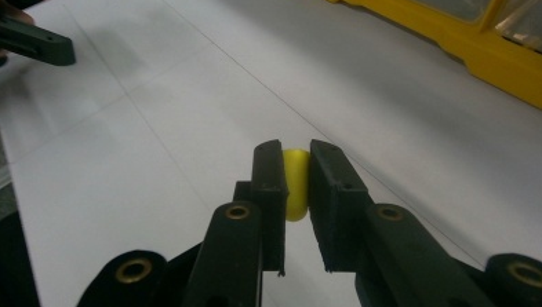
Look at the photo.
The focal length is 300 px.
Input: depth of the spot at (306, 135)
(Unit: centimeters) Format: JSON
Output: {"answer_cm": 21.1}
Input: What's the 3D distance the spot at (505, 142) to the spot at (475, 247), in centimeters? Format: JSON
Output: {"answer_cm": 7.4}
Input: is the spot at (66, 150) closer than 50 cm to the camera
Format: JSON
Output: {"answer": true}
